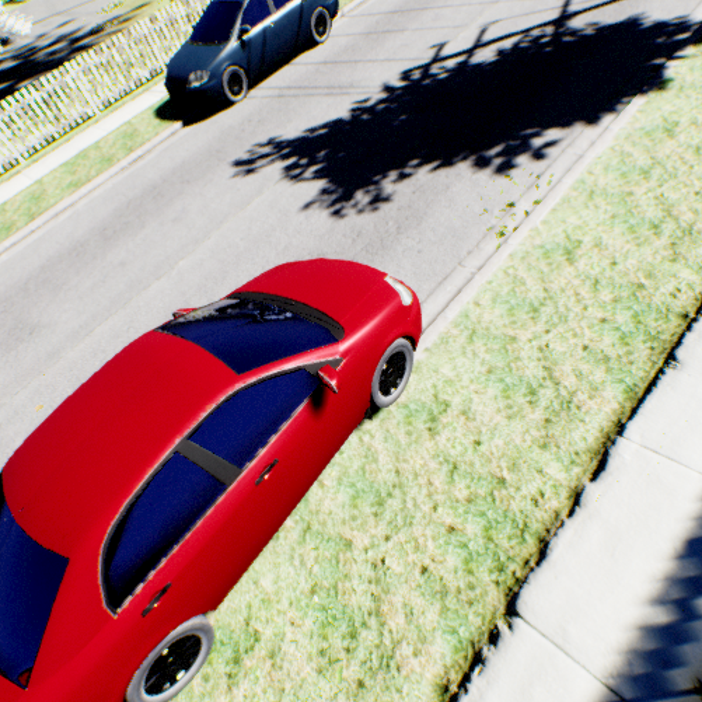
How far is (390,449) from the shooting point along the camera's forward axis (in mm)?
4279

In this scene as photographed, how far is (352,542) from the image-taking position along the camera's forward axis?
3.78m

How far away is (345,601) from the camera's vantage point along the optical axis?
350 centimetres

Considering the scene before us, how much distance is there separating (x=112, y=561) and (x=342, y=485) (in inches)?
80.1

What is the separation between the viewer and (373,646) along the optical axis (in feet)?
10.7

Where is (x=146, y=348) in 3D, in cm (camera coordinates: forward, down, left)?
(369, -2, 172)

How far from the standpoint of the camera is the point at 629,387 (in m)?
4.17

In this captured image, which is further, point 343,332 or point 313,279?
point 313,279

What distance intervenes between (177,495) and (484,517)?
2.44 meters

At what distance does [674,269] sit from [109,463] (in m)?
5.61

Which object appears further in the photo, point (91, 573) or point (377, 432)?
point (377, 432)

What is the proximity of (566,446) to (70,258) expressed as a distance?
342 inches

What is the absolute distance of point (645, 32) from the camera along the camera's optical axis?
8482mm

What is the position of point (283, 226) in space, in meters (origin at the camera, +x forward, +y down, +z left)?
(7.28, -1.97, 1.09)

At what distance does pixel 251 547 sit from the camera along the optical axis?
11.3ft

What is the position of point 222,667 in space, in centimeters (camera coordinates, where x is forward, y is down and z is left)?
(336, 253, 103)

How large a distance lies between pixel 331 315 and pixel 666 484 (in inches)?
119

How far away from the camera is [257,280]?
489cm

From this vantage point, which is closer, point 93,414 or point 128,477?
point 128,477

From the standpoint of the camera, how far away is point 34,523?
2800 mm

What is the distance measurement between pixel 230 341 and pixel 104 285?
499cm

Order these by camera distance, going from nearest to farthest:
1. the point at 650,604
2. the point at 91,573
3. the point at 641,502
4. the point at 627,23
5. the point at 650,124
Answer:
the point at 91,573 < the point at 650,604 < the point at 641,502 < the point at 650,124 < the point at 627,23

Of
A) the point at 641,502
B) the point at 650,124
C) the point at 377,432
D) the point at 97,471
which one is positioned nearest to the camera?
the point at 97,471
